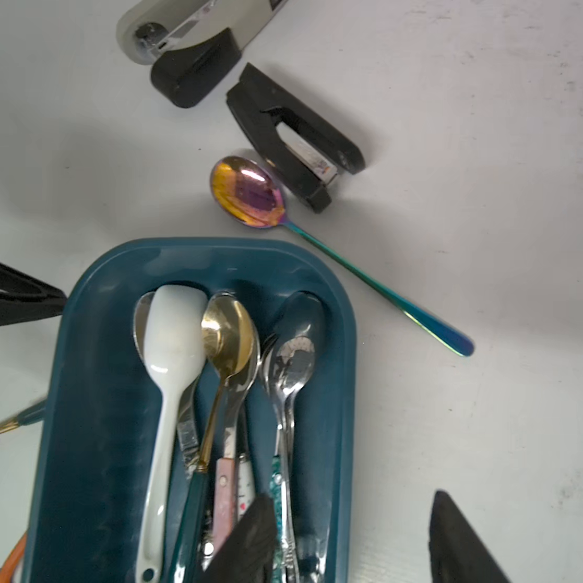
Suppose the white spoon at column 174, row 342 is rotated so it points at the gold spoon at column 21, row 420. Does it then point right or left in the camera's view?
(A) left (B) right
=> A
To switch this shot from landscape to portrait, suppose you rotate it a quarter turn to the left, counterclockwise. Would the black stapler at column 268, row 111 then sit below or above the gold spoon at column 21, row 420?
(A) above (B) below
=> A
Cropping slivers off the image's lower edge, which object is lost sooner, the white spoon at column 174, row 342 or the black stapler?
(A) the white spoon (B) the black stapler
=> A
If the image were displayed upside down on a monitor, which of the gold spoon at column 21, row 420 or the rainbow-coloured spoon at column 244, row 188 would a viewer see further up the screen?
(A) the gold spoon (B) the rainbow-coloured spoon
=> A
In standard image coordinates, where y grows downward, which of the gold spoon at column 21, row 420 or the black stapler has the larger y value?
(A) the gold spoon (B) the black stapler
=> A
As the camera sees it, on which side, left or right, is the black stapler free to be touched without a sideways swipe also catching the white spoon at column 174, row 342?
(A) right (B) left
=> A
